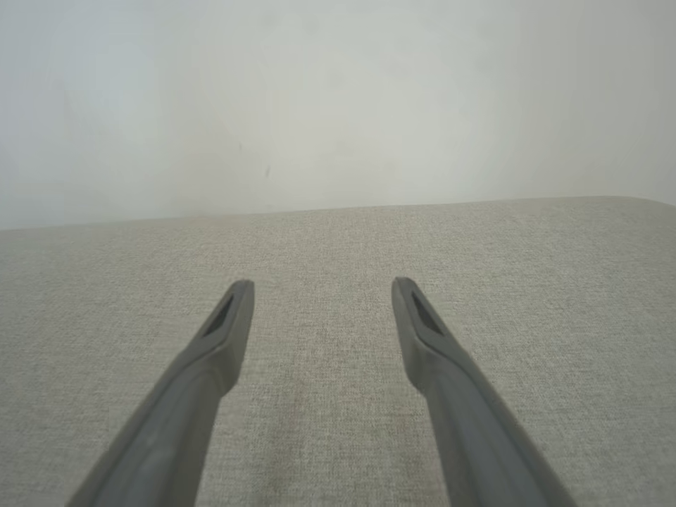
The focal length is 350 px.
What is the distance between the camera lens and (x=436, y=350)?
81mm

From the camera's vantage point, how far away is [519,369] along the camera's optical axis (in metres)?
0.172

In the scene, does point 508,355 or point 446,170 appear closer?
point 508,355

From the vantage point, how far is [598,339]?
187 mm

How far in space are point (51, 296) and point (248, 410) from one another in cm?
19.8

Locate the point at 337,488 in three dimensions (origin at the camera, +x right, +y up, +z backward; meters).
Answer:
(0.000, -0.095, -0.131)

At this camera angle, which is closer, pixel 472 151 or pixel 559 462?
pixel 559 462

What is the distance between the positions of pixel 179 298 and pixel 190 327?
3.7 centimetres

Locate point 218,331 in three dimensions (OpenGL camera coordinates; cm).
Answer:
(-3.1, -2.0, -8.8)

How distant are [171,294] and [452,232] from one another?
23.1 centimetres

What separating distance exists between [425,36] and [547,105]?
18.3 centimetres

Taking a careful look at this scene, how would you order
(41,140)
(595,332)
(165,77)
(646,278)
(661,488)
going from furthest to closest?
1. (41,140)
2. (165,77)
3. (646,278)
4. (595,332)
5. (661,488)

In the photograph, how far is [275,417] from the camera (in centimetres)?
15.7

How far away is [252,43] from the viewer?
0.444 meters

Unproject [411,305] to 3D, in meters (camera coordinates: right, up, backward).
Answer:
(0.021, -0.015, -0.096)

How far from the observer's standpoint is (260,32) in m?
0.438

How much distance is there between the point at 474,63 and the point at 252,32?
276 mm

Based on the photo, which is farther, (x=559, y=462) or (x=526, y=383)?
(x=526, y=383)

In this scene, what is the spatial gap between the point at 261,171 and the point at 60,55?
0.298 meters

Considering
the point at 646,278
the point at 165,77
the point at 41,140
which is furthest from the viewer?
the point at 41,140

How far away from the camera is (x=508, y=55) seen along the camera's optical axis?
435 millimetres

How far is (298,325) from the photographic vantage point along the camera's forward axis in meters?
0.207

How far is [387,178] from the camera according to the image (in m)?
0.515
